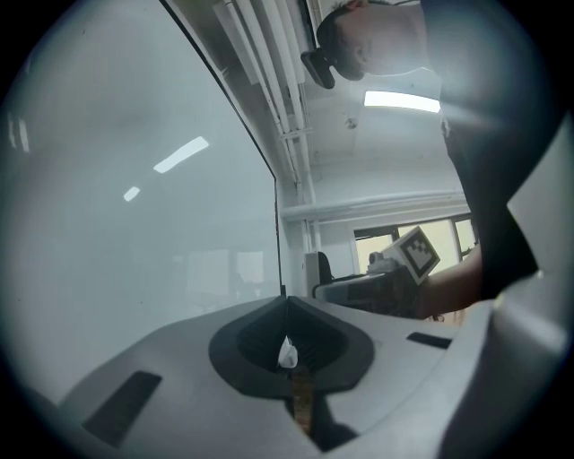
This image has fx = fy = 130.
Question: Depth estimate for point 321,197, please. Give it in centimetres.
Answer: 239.1

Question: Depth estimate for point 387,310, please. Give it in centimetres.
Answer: 14.8

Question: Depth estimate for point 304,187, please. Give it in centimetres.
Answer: 243.8

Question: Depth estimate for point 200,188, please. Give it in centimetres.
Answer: 22.2

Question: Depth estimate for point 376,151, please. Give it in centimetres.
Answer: 240.3

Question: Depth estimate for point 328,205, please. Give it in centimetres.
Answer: 195.0

